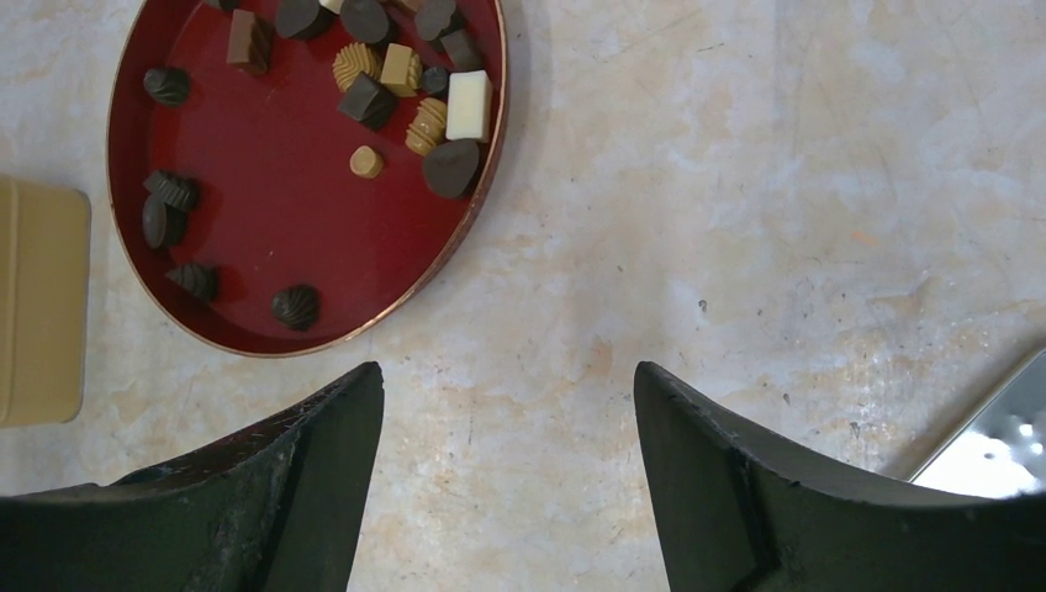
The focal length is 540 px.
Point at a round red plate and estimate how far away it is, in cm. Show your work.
Position in the image: (295, 222)
Edge pixels: (307, 42), (307, 350)
Span in the image = 350 - 42 = 308 px
Real span: about 20.1 cm
Depth = focal length * real span / span in the image = 540 * 20.1 / 308 = 35.2 cm
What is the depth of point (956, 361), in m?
0.223
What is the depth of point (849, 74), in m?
0.243
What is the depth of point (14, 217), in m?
0.367
